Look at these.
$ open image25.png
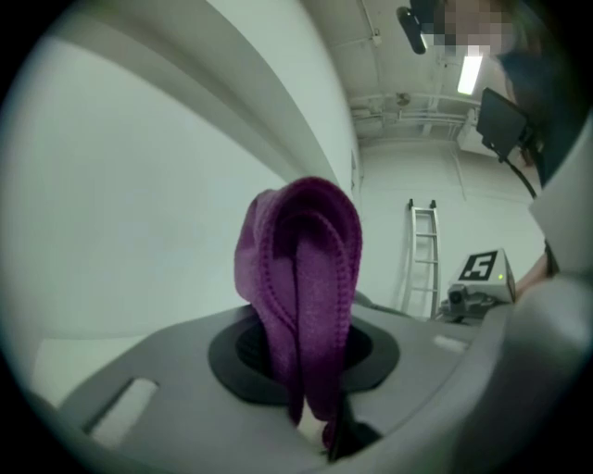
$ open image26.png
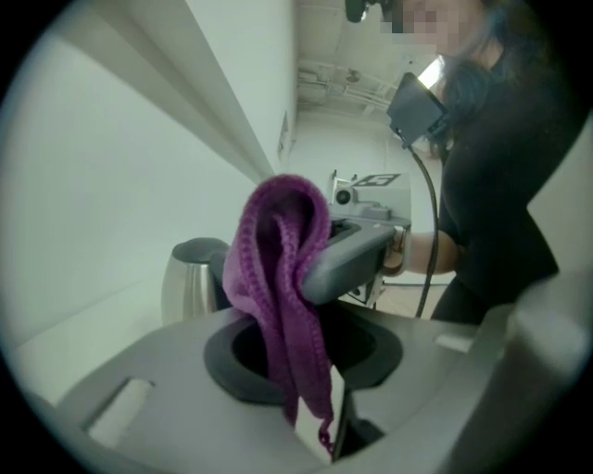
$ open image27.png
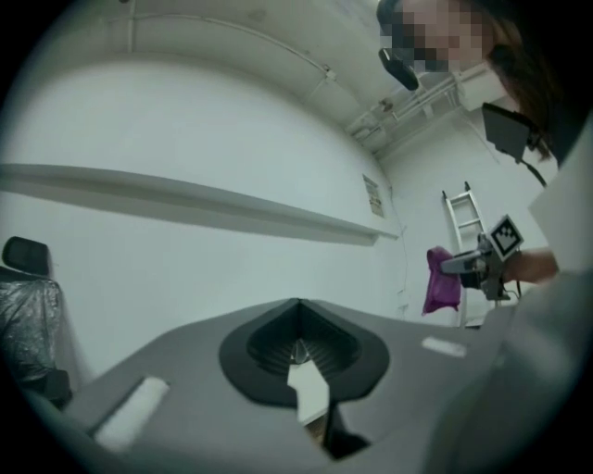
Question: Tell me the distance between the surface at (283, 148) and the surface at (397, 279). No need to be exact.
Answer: 6 feet

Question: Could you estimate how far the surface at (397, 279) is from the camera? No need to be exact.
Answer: 5 feet

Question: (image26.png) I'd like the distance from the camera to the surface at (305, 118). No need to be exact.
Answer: 6 feet

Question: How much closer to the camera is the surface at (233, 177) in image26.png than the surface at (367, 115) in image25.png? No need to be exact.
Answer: 2 feet

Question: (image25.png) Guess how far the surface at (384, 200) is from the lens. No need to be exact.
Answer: 6 feet

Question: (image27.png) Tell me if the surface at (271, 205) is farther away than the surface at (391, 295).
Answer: no

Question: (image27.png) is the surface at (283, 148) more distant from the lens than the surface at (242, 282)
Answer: yes

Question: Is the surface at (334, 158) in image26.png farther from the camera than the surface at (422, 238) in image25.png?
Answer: yes

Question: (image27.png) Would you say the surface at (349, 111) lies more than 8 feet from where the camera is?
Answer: no

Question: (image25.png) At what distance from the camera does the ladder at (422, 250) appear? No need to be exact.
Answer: 5 feet

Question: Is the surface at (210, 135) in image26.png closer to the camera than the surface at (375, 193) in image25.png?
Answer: yes

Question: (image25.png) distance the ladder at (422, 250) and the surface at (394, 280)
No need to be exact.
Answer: 2 feet

